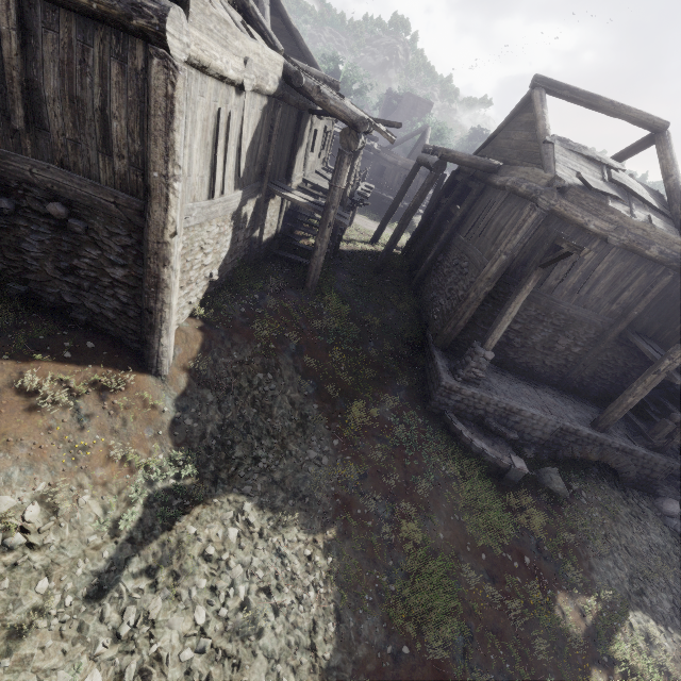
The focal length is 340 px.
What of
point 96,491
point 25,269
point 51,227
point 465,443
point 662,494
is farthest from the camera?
point 662,494

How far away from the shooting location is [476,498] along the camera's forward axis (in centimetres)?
869

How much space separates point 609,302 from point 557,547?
7.76 meters

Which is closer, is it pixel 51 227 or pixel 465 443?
pixel 51 227

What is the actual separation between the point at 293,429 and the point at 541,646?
22.1 feet

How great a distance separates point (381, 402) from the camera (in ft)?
33.5

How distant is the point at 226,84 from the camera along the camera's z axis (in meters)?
6.25

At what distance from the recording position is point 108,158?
16.8 ft

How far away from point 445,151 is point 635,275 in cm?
785

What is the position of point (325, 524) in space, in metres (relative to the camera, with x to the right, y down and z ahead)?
(-0.32, 3.83, 7.11)

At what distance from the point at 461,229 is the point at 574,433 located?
341 inches

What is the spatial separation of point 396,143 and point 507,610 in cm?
3322

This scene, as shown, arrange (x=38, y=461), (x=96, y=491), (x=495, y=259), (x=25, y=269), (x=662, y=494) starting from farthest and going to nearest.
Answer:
1. (x=662, y=494)
2. (x=495, y=259)
3. (x=25, y=269)
4. (x=96, y=491)
5. (x=38, y=461)

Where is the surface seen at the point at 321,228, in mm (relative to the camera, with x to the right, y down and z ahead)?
(-558, -3364, 10203)

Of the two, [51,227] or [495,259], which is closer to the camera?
[51,227]

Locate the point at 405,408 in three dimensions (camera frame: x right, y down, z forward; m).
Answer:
(2.00, 2.07, 10.41)

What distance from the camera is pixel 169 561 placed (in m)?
5.67

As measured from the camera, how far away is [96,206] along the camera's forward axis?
5.46m

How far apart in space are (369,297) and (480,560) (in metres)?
9.57

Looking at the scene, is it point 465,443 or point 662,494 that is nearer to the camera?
point 465,443

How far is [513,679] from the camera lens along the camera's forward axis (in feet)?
20.8

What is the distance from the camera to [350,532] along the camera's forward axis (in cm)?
717

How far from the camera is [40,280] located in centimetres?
620
